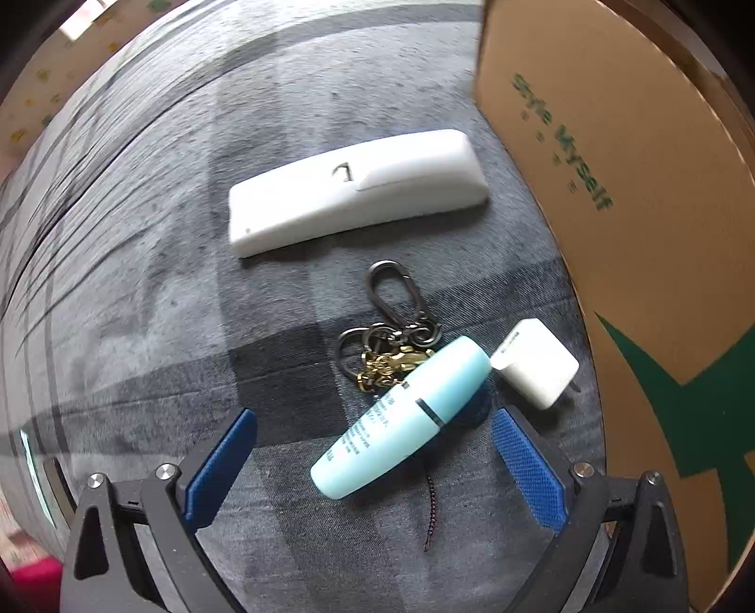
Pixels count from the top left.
Could you tell me whether the carabiner would fit into a gap 3cm wide?
yes
Calculate the distance from the light blue tube @ (401, 420) to the white charger plug @ (536, 363). I need it in centimetres. Number only.
5.9
If I'm looking through this camera, how far away is the white charger plug? I need it in centimetres. Number only.
10.3
Which sits further from the lens, the carabiner or the light blue tube?
carabiner
